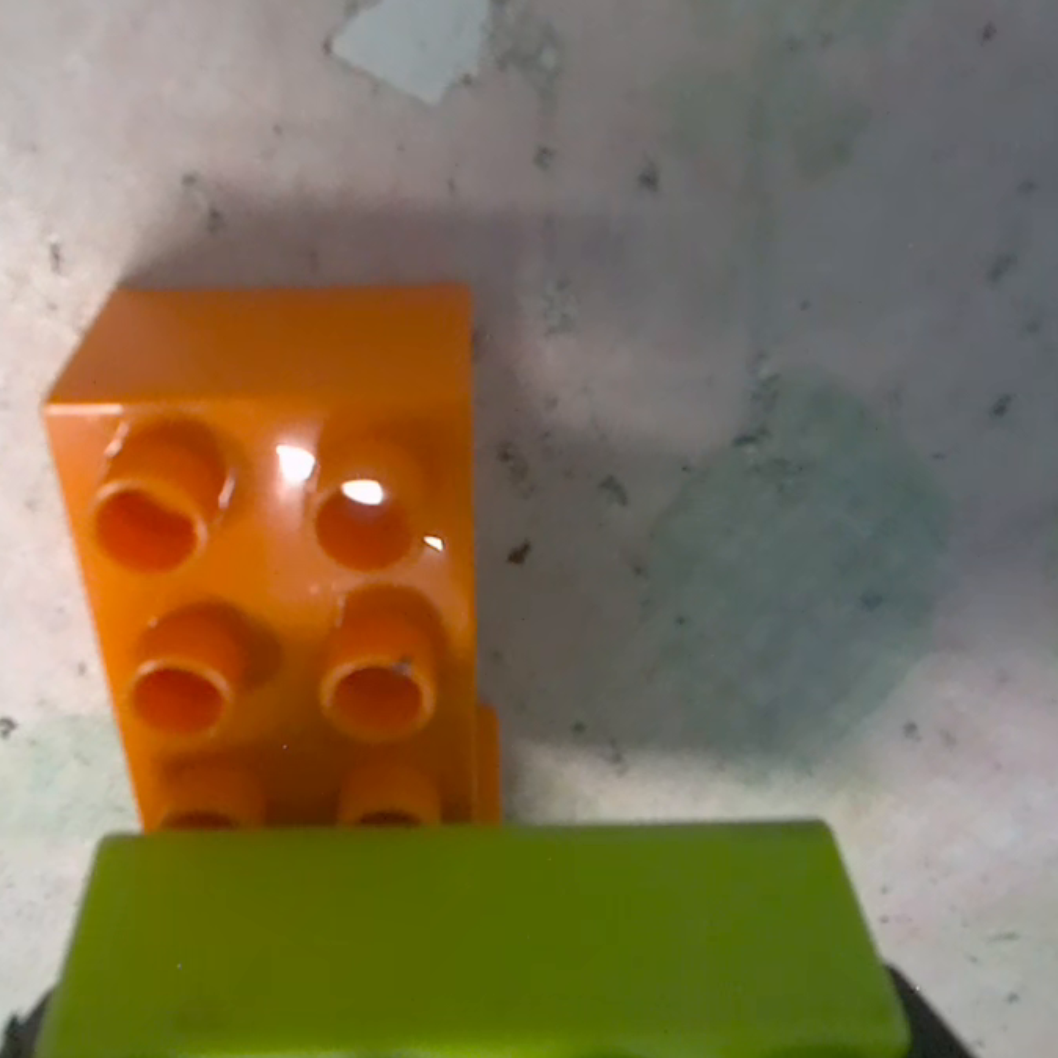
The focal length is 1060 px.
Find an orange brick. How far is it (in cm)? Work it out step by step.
Pixel: (258, 423)
Opposite edges: (84, 570), (472, 546)
Apparent size = √((472 - 84)² + (570 - 546)²) = 389 px
Real size ≈ 3.0 cm
Distance = focal length × real size / apparent size = 1060 × 3.0 / 389 = 8.2 cm
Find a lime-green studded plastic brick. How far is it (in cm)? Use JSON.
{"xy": [393, 1057], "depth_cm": 6.9}
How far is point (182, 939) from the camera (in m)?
0.075
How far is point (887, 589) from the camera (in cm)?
11.1
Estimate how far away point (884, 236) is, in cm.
9.3
